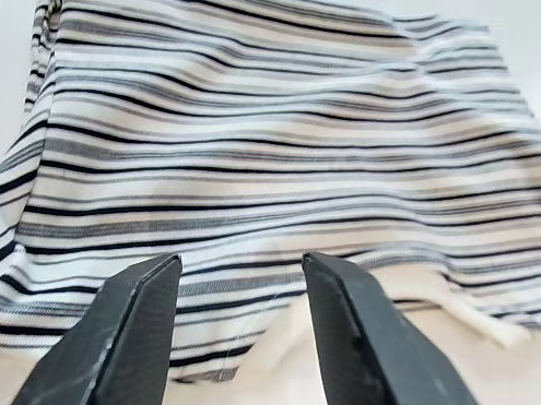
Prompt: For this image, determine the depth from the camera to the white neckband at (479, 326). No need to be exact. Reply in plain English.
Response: Around 19 cm.

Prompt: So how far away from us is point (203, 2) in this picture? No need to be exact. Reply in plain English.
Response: The depth is 23 cm.

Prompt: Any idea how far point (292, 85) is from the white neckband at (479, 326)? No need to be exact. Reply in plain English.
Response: Around 18 cm.

